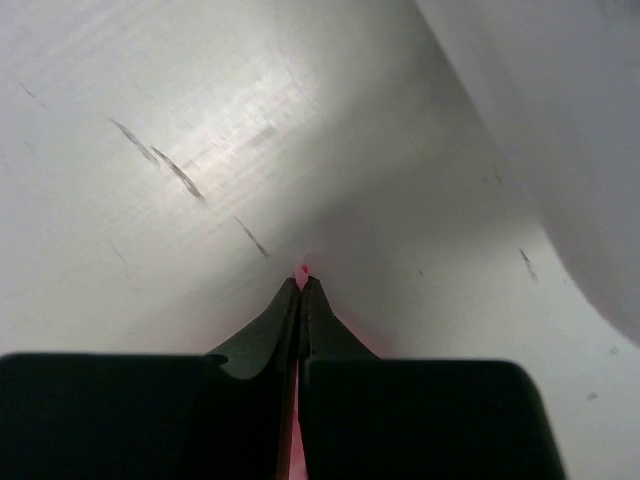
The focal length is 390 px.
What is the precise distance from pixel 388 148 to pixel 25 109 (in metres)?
0.125

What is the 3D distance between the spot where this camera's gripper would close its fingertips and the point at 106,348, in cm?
8.3

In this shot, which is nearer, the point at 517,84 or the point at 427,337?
the point at 517,84

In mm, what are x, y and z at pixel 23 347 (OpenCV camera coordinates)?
(-118, 40, 154)

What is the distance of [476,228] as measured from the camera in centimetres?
14.6

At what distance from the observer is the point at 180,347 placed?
0.511 feet

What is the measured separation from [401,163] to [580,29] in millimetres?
73

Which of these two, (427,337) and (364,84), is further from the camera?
(427,337)

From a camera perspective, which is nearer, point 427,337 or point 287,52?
point 287,52

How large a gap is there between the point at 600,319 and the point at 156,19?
19.8 cm

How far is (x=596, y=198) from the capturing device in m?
0.143

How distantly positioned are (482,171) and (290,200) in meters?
0.070

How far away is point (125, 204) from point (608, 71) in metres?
0.175

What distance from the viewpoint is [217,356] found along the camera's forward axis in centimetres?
7.7

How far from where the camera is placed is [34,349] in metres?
0.154

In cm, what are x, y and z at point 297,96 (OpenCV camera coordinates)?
(-0.8, -5.1, 13.3)

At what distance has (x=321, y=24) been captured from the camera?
127 mm

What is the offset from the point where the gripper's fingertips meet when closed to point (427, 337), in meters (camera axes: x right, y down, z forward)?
(0.049, 0.020, 0.007)

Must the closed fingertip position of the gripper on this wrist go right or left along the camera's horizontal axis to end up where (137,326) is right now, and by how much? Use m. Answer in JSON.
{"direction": "left", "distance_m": 0.065}

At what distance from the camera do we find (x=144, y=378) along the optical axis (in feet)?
0.107

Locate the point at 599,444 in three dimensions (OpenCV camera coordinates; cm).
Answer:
(12.4, 8.8, 17.1)

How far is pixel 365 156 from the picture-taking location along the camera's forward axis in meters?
0.138

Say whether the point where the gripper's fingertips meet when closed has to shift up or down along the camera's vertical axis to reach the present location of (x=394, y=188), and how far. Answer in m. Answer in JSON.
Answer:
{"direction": "up", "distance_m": 0.037}

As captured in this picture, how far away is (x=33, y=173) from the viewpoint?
0.137m

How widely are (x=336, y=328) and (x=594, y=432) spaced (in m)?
0.151
